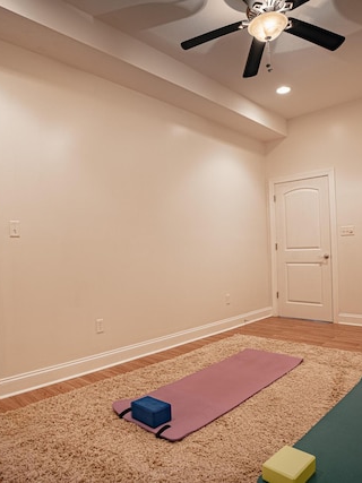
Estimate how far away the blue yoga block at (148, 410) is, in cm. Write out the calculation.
Opposite edges: (130, 410), (171, 410)
True size ≈ 24.2 cm
Size in the image = 171 - 130 = 41 px
Focal length ≈ 350 px
Distance = focal length · true size / size in the image = 350 · 24.2 / 41 = 206.6 cm
